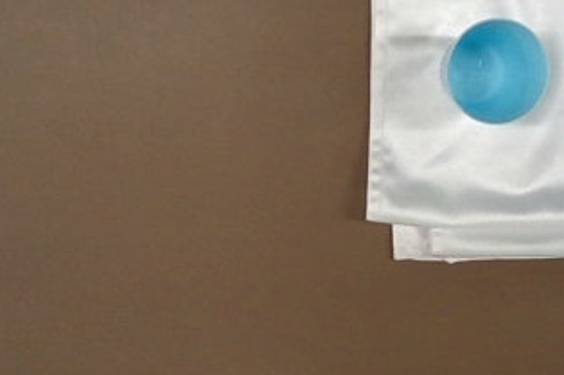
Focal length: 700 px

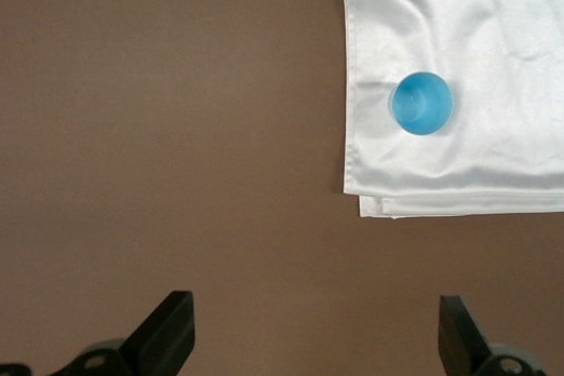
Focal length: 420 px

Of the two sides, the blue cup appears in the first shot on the right.
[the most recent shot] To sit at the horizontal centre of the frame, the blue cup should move left.
